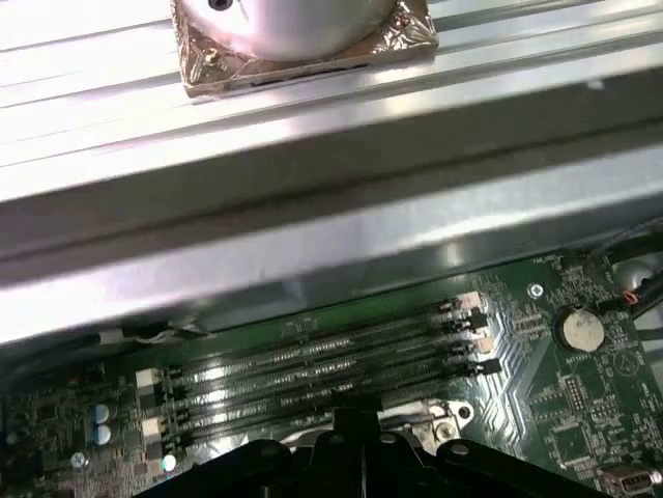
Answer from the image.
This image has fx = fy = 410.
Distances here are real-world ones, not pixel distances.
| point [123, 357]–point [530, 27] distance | 31.2 centimeters |
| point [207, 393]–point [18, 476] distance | 8.7 centimeters |
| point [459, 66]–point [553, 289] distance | 15.0 centimeters |
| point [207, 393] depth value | 19.2 centimeters |
